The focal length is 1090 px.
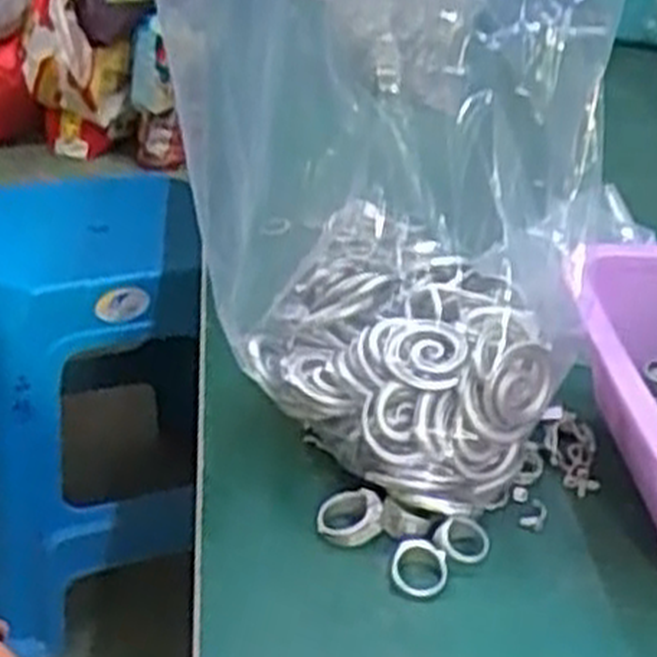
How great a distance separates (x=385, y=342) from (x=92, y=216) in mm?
883

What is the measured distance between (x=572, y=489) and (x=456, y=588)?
0.319 feet

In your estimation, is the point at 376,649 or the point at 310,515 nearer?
the point at 376,649

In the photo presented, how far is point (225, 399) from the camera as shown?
0.524 metres

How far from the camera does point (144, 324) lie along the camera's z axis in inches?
47.91

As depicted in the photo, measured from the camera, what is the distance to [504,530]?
19.00 inches

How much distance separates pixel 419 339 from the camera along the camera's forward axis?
479 mm

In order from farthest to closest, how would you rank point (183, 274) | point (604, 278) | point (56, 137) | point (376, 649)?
point (56, 137)
point (183, 274)
point (604, 278)
point (376, 649)

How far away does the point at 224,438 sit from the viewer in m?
0.518

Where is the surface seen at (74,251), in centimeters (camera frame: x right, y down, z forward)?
(-28.5, -8.7, 125.0)

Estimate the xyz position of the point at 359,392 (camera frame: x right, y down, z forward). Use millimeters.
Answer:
(14, 28, 475)

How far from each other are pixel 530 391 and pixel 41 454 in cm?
90.2

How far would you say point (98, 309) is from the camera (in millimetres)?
1201

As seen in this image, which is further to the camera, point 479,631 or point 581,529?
point 581,529

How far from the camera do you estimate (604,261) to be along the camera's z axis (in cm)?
56.2

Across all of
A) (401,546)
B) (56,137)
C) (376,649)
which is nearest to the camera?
(376,649)

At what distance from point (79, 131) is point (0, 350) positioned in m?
1.425

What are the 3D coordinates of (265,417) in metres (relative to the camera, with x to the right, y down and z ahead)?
(-0.030, 0.042, 0.521)

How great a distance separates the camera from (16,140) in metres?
2.556

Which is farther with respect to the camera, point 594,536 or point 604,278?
point 604,278

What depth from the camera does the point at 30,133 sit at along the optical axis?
2555mm

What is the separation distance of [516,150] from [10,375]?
2.831ft

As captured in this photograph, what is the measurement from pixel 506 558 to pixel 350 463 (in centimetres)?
8.0
